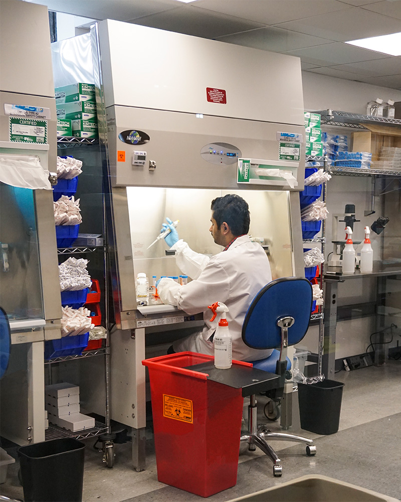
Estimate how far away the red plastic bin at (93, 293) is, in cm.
286.3
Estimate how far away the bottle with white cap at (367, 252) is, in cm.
409.0
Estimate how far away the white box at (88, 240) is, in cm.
285.0
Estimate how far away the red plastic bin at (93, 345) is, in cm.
288.7
